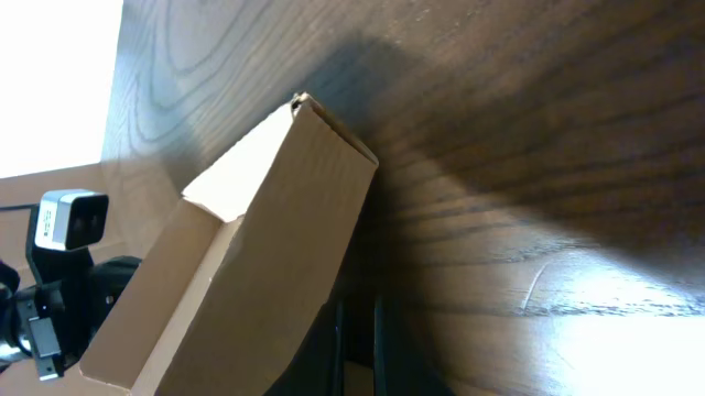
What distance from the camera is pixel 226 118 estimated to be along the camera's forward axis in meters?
0.241

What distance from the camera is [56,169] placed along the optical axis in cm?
87.7

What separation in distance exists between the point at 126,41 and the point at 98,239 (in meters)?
0.234

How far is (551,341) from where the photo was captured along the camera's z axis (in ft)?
0.345

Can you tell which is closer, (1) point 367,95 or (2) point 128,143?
(1) point 367,95

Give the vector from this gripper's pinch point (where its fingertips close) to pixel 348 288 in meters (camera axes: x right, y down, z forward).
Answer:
(0.000, 0.012, 0.085)

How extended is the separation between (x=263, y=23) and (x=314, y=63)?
0.148ft

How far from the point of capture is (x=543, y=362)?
0.109 meters

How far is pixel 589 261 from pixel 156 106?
0.393 meters

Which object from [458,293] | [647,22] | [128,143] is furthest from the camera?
[128,143]

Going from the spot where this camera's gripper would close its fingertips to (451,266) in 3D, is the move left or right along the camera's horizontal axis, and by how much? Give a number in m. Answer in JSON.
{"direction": "right", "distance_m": 0.036}

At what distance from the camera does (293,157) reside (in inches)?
4.48

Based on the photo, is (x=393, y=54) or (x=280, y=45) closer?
(x=393, y=54)

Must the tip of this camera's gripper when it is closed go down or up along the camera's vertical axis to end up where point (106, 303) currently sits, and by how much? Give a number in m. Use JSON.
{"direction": "down", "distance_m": 0.046}

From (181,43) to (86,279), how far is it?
0.634ft

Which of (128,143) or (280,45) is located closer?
(280,45)

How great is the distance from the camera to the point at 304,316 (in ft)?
0.367

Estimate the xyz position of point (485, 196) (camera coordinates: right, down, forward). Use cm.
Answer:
(4.2, 0.0, 11.0)

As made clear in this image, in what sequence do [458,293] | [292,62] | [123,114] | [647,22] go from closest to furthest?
[647,22] → [458,293] → [292,62] → [123,114]

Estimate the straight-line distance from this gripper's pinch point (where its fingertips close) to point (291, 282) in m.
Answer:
0.024

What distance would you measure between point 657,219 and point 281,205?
0.094m

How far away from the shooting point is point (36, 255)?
10.41 inches

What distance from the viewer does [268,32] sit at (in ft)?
0.579

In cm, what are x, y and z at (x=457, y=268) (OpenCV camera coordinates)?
(3.8, 2.5, 12.5)

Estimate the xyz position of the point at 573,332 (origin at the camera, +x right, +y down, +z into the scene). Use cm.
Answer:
(6.3, 3.8, 10.0)

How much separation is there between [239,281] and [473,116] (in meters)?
0.082

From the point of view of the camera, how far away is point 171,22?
274mm
